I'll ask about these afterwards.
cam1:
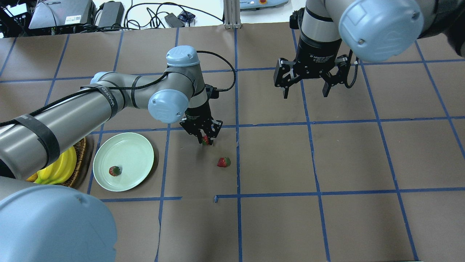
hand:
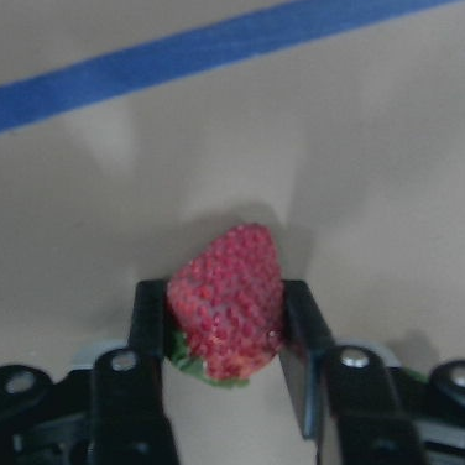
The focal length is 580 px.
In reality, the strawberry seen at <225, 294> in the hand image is 1.1 inches wide.
